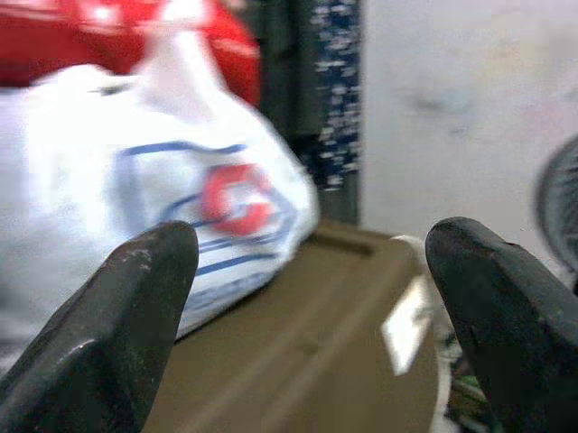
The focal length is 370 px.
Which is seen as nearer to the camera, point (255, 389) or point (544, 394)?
point (544, 394)

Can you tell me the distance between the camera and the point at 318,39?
931mm

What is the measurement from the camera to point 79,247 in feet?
0.75

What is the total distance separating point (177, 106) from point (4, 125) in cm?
11.4

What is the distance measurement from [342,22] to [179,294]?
3.798ft

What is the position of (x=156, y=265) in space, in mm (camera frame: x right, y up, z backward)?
(-27, -10, -73)

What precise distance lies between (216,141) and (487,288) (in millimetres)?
236

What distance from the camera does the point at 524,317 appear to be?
0.207 ft

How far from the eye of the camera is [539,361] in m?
0.06

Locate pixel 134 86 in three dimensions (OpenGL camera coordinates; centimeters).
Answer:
(-12.5, 10.4, -28.9)

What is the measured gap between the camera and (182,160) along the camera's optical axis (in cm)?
26.5

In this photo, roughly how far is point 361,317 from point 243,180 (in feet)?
0.47

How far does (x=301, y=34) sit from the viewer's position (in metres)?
0.90

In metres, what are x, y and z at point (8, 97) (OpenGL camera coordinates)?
(-0.211, 0.089, -0.272)

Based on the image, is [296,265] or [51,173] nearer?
[51,173]

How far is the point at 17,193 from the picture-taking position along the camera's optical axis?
8.94 inches

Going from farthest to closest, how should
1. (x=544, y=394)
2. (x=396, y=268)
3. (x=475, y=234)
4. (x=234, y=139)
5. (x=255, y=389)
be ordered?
(x=396, y=268)
(x=234, y=139)
(x=255, y=389)
(x=475, y=234)
(x=544, y=394)

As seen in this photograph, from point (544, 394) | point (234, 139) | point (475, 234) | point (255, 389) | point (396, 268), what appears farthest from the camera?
point (396, 268)

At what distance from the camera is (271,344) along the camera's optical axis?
0.891 feet

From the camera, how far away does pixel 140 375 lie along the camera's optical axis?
0.07 m

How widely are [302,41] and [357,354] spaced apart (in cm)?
82.4

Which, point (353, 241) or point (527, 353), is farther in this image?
point (353, 241)

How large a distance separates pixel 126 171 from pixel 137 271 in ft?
0.66
